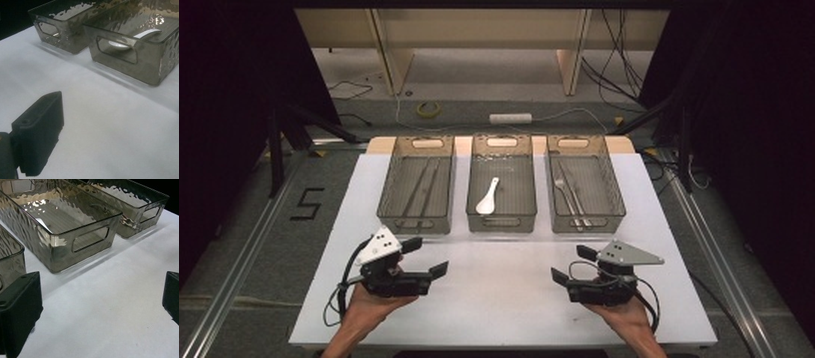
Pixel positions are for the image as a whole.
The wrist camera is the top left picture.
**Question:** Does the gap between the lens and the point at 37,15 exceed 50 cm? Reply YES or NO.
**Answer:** NO

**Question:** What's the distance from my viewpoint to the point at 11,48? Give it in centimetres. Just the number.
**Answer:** 45.3

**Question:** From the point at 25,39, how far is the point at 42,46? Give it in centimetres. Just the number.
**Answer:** 8.8

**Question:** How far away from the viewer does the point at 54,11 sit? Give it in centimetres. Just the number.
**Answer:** 44.2

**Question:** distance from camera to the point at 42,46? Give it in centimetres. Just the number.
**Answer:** 42.5

